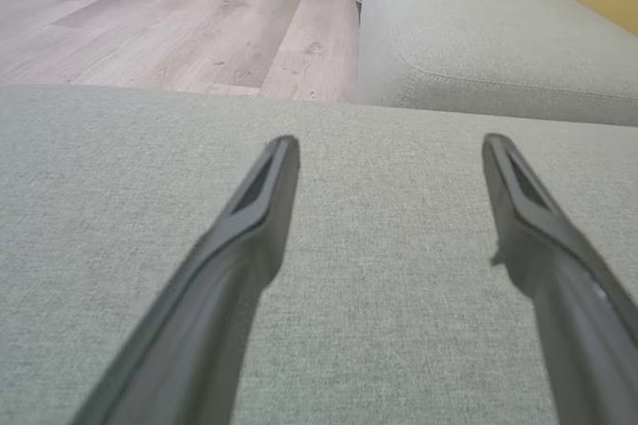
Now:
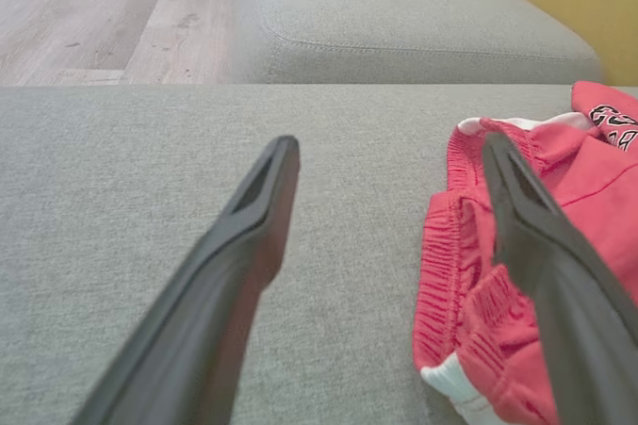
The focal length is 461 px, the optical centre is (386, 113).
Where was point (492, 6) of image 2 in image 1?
[615, 50]
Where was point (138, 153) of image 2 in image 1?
[331, 154]
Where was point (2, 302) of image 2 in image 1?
hidden
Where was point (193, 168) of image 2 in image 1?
[376, 171]
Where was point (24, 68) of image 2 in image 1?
[180, 80]
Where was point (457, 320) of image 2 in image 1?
hidden
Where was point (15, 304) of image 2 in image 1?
hidden
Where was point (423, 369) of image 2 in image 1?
hidden
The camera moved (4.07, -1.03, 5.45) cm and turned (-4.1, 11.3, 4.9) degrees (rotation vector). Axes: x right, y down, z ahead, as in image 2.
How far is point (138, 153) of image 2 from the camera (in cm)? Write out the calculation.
In image 1: (331, 154)
Lens distortion: small
With the camera's turn undone = (331, 154) rotated by (4.1, -11.3, -4.9) degrees = (238, 131)
Parallax in x = 238 − 138 = 100 px
Pixels from centre = 238 − 386 = -148 px
Depth = (focal length × move right − pixels from centre × move ahead) ÷ parallax = (461 × 4.07 − (-148) × 5.45) ÷ 100 = (1876.27 − (-806.6)) ÷ 100 = 2682.87 ÷ 100 = 26.8 cm
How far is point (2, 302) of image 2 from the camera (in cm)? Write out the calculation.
In image 1: hidden, so can't triangulate
Estimated depth ≈ 16.8 cm
